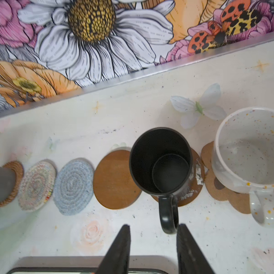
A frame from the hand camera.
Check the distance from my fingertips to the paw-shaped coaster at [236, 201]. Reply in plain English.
Straight-line range from the fingertips to the paw-shaped coaster at [236, 201]: 7.9in.
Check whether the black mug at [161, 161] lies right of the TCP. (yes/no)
yes
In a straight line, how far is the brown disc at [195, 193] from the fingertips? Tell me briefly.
The brown disc at [195, 193] sits 7.0in from the gripper's fingertips.
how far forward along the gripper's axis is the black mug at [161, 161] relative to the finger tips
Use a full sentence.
Measured along the approach axis, the fingertips are short of the black mug at [161, 161] by 6.9in.
